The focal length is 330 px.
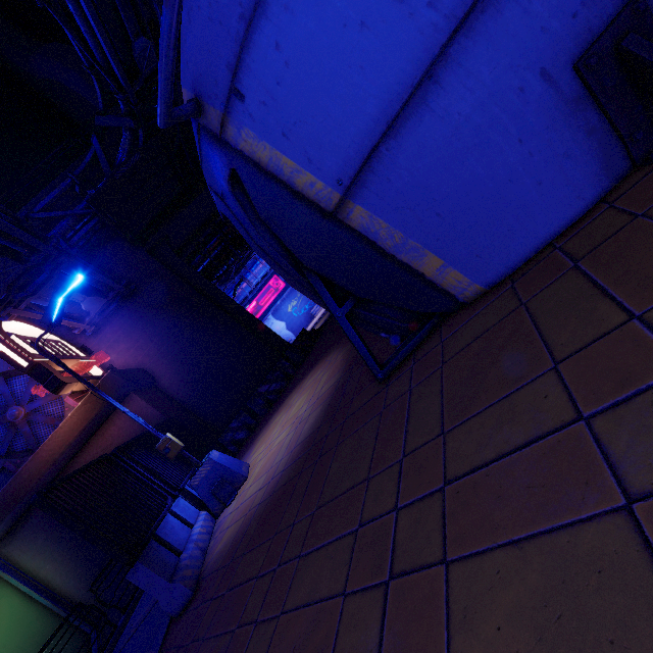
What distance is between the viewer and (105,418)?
40.5 ft

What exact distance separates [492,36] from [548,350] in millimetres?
2127

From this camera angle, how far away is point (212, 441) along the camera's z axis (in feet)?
45.7

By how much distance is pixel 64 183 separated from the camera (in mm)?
13977

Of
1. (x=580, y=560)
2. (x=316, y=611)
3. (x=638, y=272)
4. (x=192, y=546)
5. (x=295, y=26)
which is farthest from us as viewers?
(x=192, y=546)

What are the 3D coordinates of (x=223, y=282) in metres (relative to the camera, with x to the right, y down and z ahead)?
(-9.01, -3.90, 28.69)

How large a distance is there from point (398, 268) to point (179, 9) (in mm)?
2871

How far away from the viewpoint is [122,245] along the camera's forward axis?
16.0m

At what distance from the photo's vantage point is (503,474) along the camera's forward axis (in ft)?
5.65

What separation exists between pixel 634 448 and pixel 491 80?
2.43m

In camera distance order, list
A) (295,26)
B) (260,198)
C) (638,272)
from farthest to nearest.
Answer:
1. (260,198)
2. (295,26)
3. (638,272)

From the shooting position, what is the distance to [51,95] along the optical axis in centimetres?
2434

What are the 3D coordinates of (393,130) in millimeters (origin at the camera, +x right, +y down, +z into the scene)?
(524, -1539, 2559)

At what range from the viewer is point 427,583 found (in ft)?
5.50

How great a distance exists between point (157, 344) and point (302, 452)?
13.2m

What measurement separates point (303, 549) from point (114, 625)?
9973 millimetres

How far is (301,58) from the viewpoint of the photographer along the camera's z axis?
261cm

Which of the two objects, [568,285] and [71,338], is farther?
[71,338]

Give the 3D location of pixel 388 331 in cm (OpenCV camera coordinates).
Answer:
(85, 6, 449)

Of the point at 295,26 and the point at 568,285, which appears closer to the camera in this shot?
the point at 568,285

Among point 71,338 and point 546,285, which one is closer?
point 546,285

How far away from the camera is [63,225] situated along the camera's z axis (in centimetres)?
1373

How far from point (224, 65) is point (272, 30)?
0.67 meters
